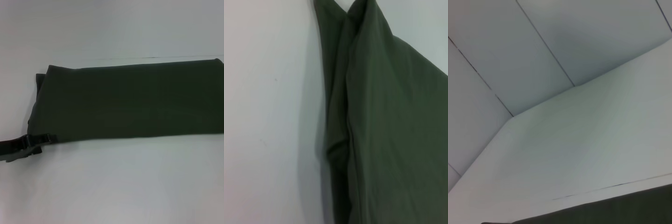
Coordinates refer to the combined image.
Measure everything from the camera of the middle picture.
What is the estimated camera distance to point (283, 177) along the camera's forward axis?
0.573ft

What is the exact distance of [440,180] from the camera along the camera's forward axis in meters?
0.300

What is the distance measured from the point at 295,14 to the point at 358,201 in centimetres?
15.8

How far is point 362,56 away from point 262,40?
0.271 feet

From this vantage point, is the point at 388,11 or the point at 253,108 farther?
the point at 388,11

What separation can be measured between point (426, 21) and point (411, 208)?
40.6cm

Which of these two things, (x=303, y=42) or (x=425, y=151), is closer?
(x=303, y=42)

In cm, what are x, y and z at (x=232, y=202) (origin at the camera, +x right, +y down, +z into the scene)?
(-5.0, 4.3, 14.8)

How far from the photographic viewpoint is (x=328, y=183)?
7.74 inches

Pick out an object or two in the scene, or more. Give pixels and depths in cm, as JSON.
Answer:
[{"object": "shirt", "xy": [408, 143], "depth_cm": 28.6}]

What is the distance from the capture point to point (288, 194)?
0.565 ft

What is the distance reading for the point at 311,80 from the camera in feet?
0.758

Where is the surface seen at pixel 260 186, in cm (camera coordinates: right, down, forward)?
(-4.0, 3.9, 16.2)

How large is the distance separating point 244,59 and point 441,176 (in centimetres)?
22.4

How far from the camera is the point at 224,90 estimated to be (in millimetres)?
172

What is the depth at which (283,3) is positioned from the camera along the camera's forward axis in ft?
0.812

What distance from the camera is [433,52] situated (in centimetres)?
49.6

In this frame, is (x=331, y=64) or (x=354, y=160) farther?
(x=331, y=64)
